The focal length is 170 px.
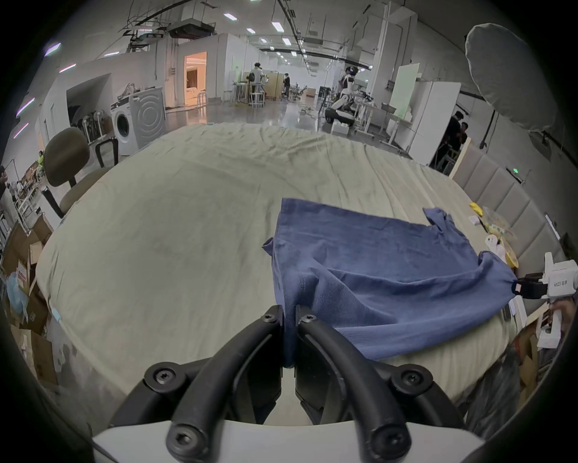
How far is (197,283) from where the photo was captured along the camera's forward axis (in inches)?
8.78

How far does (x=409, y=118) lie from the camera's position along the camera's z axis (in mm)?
2464

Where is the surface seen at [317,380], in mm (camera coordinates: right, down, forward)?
(14, 72, 62)

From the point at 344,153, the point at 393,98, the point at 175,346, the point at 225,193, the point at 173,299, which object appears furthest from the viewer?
the point at 393,98

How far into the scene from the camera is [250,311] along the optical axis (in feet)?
0.690

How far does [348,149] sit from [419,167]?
1.774 ft

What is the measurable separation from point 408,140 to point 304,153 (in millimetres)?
3647

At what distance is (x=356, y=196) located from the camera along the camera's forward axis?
1.428 feet

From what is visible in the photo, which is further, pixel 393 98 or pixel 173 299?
pixel 393 98

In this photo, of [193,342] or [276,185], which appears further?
[276,185]

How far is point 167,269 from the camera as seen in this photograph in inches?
8.92

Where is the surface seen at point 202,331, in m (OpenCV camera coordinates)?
(-0.112, 0.128, 0.179)

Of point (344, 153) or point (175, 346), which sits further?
point (344, 153)

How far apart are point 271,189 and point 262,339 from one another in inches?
14.45

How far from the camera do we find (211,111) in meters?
3.719

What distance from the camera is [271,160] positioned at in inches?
20.26

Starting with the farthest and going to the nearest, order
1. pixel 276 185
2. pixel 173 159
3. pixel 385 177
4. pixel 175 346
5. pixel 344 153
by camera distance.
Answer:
1. pixel 344 153
2. pixel 385 177
3. pixel 173 159
4. pixel 276 185
5. pixel 175 346

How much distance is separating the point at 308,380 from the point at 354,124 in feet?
16.004

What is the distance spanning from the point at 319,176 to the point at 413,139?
3.614 metres

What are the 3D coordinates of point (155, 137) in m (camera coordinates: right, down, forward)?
(-1.824, -1.296, 1.634)

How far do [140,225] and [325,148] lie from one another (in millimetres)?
704

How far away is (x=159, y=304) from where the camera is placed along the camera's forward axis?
18.6 centimetres

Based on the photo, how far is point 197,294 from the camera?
21.2 centimetres
